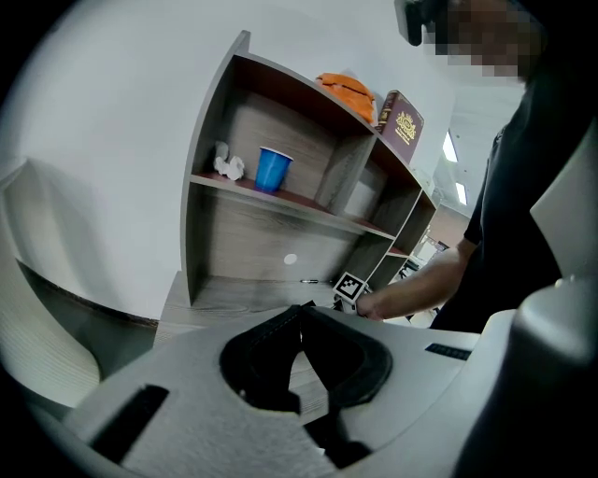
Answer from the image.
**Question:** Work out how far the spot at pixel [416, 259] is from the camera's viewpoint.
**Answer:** 2.129 meters

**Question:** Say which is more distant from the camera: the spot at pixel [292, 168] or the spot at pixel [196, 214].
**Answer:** The spot at pixel [292, 168]

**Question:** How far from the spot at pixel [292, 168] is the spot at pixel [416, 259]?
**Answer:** 2.852 meters

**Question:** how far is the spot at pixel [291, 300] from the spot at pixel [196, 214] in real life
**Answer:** 0.412 meters

